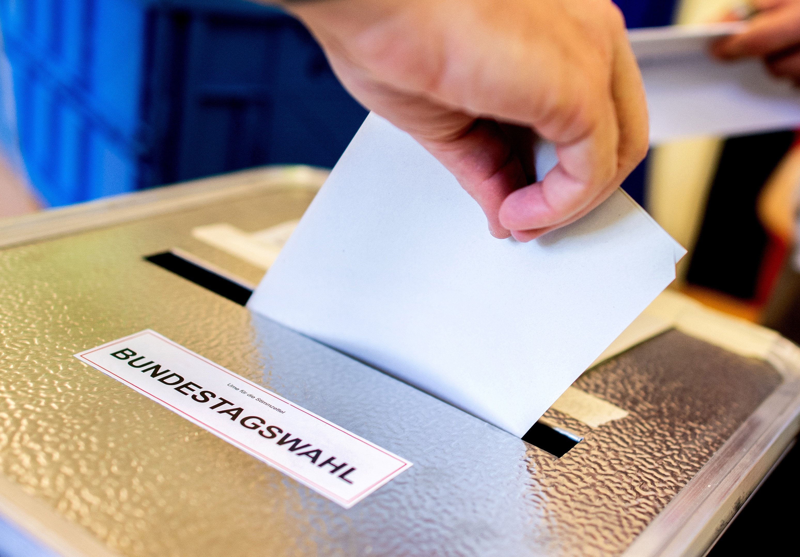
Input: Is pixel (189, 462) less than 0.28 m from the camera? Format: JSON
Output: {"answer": false}
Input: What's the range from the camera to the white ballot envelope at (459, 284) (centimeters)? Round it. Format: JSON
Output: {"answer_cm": 48}
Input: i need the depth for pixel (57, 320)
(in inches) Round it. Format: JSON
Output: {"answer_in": 19}
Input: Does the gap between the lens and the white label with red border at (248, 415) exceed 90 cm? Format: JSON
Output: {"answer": false}
